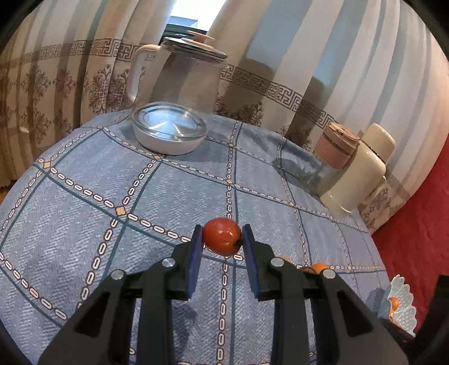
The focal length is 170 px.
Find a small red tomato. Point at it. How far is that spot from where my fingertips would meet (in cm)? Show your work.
Where the fingertips would meet: at (222, 230), depth ≈ 13.1 cm
Small red tomato: at (222, 235), depth ≈ 11.3 cm
Forward = object depth - fingertip depth = 11.3 - 13.1 = -1.8 cm
Right of the fingertips ≈ 0.0 cm
Down from the fingertips ≈ -0.1 cm
Straight-line distance = √(forward² + right² + down²) = √((-1.8)² + 0.0² + (-0.1)²) = 1.8 cm
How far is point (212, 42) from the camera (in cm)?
29.8
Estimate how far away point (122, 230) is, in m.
0.150
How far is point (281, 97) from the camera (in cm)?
37.1
